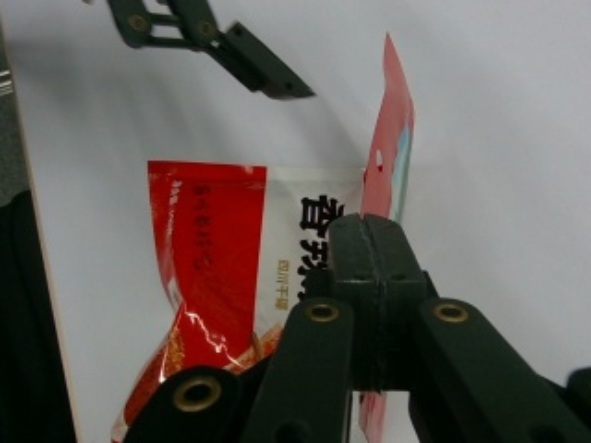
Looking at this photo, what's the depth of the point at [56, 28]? about 31.4cm
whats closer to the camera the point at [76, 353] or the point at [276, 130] the point at [76, 353]
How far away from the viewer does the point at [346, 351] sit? about 6.2cm
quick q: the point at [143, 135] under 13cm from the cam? nope
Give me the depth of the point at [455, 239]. about 21.9cm
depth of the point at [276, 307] about 19.6cm
